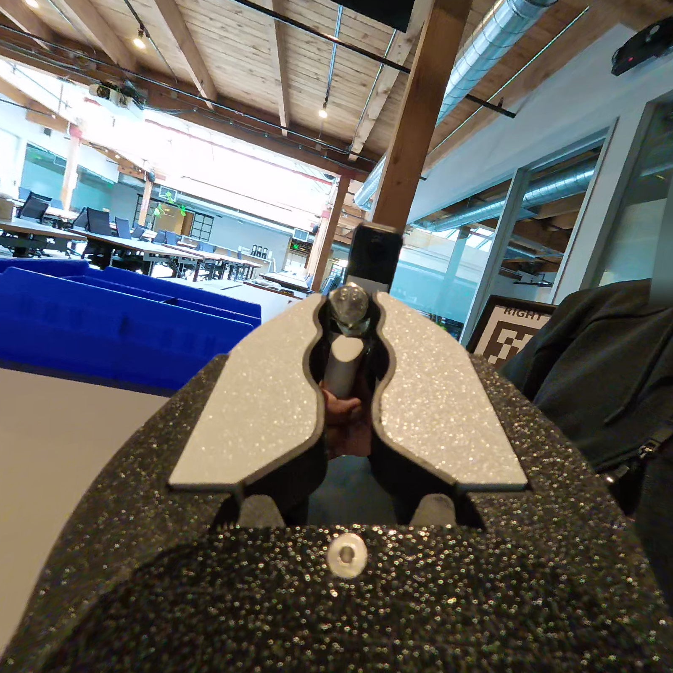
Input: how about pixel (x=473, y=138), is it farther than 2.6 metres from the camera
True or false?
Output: true
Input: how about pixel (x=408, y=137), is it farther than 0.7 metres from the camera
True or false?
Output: true
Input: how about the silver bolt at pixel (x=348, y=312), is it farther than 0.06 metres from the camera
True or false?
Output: true
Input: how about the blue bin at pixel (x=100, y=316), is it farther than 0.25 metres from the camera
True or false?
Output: true
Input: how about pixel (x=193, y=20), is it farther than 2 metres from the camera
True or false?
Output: true
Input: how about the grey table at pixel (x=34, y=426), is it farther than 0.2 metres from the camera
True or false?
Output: true
